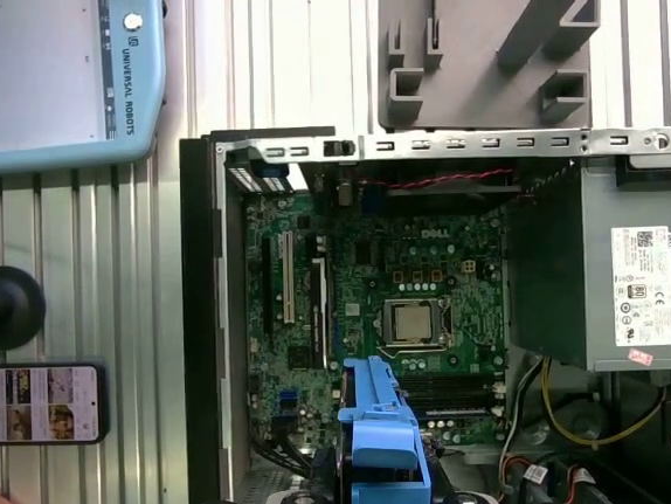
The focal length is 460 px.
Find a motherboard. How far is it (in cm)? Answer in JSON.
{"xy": [346, 283], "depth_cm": 44.2}
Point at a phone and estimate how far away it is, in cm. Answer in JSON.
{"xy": [37, 402], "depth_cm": 44.8}
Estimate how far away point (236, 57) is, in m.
0.460
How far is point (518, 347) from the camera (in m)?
0.451
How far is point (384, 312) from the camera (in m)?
0.437
